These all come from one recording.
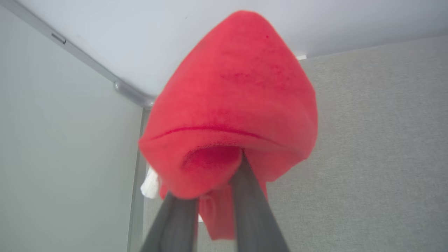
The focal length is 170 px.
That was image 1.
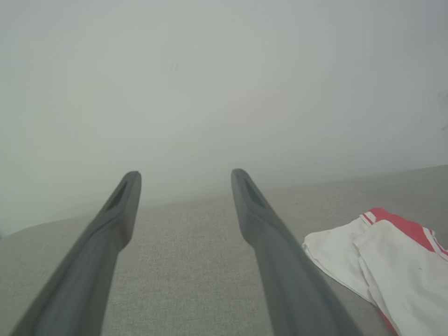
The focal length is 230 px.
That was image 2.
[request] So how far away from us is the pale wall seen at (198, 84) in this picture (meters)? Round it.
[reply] ~0.54 meters
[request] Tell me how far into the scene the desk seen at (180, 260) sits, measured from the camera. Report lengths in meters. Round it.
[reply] ~0.31 meters
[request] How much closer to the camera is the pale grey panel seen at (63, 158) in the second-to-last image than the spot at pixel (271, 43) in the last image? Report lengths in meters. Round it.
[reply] 0.12 meters
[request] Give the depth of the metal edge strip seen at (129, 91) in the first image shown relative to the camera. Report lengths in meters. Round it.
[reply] ~0.67 meters
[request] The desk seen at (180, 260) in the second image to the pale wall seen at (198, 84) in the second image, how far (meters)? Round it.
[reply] ~0.40 meters
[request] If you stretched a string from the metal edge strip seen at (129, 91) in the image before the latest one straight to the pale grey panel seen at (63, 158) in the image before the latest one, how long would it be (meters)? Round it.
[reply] ~0.33 meters
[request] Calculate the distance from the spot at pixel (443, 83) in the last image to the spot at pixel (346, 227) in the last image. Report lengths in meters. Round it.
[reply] ~0.60 meters
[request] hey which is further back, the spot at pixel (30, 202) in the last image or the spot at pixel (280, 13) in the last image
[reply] the spot at pixel (30, 202) in the last image
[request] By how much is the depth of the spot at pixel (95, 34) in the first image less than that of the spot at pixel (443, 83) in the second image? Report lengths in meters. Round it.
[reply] 0.19 meters
